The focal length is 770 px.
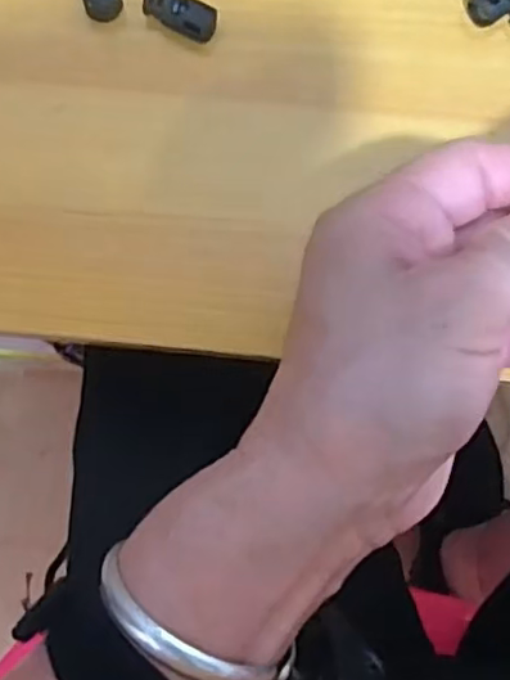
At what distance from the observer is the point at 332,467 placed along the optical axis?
18.3 centimetres

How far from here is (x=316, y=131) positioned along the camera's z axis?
28.3 centimetres

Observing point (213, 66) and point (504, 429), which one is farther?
point (504, 429)

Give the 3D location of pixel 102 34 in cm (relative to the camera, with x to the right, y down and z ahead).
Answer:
(-5.8, -11.7, 29.2)

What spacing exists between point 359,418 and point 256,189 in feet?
0.416

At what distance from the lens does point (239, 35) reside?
0.289 metres

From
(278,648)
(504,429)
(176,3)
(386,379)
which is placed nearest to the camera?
(386,379)

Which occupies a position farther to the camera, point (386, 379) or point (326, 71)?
point (326, 71)

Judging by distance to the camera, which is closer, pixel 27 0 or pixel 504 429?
pixel 27 0

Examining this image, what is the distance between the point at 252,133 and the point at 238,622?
173 millimetres

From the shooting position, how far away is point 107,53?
0.291 m

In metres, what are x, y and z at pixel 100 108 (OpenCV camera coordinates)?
(-0.058, -0.087, 0.286)

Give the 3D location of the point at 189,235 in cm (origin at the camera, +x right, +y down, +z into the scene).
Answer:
(-2.4, -3.8, 27.9)

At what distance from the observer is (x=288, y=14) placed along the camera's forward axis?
29.0 centimetres

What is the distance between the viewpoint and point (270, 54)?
11.34 inches

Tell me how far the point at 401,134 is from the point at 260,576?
6.76 inches

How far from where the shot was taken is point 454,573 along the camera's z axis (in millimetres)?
658

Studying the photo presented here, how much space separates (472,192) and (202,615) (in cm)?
13.3

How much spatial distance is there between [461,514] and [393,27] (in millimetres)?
537

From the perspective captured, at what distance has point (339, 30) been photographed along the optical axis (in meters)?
0.290

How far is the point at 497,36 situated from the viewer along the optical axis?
291mm

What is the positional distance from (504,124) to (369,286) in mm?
133

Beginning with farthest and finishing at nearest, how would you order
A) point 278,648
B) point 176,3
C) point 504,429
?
point 504,429, point 176,3, point 278,648
